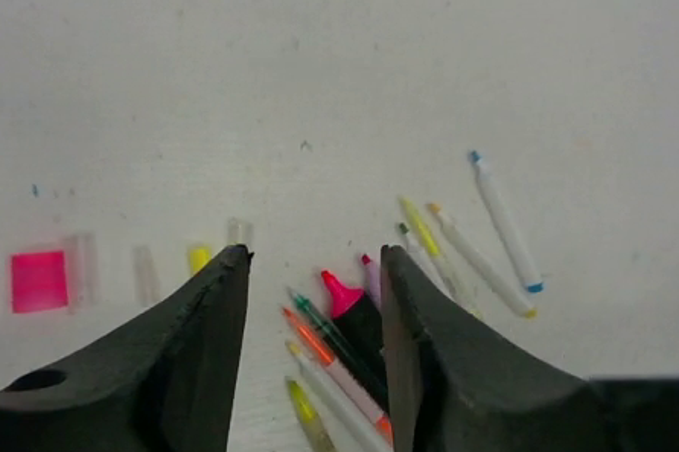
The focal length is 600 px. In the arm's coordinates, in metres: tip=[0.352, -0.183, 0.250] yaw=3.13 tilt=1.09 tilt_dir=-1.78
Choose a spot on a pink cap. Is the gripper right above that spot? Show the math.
Pink cap: pixel (343, 296)
Spot straight below the gripper: (203, 275)
Offset right in the picture ≈ 0.084 m
Offset up in the picture ≈ -0.012 m
Picture right, in the arm's axes = (cos(yaw), sin(yaw)) = (cos(3.13), sin(3.13)) = (-1.000, 0.012)
Picture up, in the arm's axes = (-sin(yaw), cos(yaw)) = (-0.012, -1.000)
Move = offset right × picture right + offset up × picture up = 0.084 × (-1.000, 0.012) + (-0.012) × (-0.012, -1.000) = (-0.084, 0.013) m
Target = tip + move = (0.352, -0.183) + (-0.084, 0.013) = (0.268, -0.170) m
Length of the move = √((-0.084)² + 0.013²) = 0.085 m
Lined up (within 0.02 m)? 0.085 ≥ 0.02, so no
